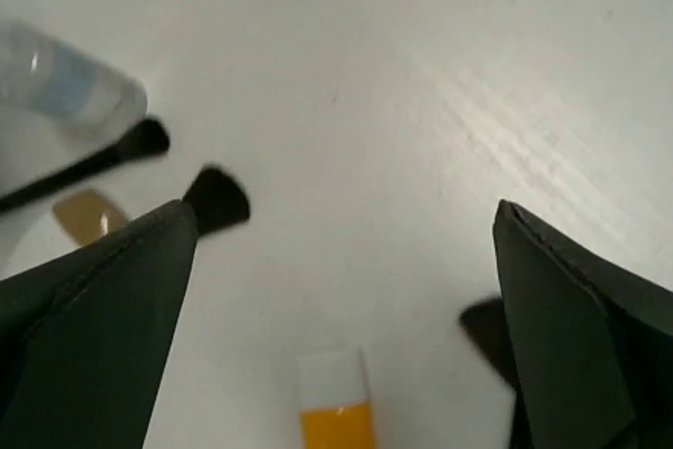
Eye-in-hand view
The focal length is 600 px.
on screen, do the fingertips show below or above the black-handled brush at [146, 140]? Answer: Below.
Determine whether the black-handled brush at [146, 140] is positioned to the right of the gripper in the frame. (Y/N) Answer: N.
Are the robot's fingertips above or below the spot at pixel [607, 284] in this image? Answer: Above.
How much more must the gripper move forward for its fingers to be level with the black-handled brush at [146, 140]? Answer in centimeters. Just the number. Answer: 15.2
